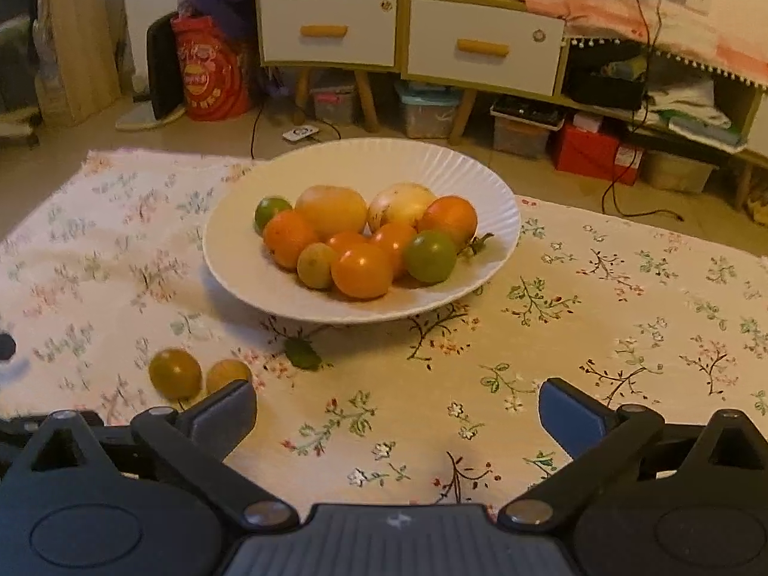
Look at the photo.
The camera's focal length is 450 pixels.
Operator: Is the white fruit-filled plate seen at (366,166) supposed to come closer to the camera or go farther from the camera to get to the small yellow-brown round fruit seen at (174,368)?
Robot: closer
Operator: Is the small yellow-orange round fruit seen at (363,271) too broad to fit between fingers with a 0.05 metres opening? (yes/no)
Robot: no
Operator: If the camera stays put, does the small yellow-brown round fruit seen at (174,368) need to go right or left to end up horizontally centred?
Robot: right
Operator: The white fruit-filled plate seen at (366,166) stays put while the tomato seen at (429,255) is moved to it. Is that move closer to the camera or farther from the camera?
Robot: farther
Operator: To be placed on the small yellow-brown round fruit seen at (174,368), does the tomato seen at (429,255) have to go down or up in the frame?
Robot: down
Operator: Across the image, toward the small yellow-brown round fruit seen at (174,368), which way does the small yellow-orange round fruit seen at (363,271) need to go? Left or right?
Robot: left
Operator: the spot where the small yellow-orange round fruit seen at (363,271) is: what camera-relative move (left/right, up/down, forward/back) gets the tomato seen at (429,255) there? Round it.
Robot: left: 0.04 metres; down: 0.01 metres; back: 0.01 metres
